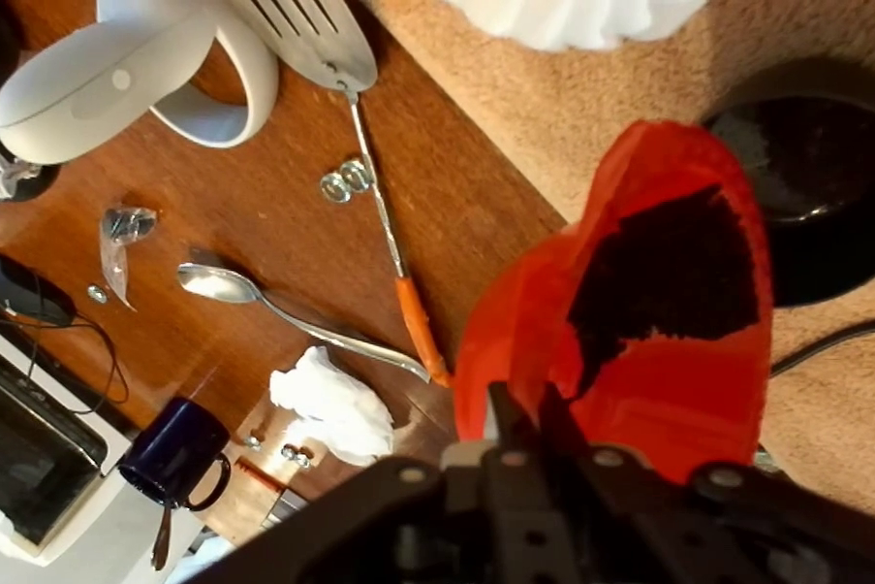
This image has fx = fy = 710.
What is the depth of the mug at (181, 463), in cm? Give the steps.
Physical span ~ 11.1 cm
Endpoints: (154, 501), (215, 417)
Apparent span = sqrt((215 - 154)**2 + (501 - 417)**2) = 104 px
Depth = focal length * physical span / apparent span = 710 * 11.1 / 104 = 75.8 cm
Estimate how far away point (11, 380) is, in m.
0.906
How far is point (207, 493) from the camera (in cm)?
84.0
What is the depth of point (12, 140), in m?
0.304
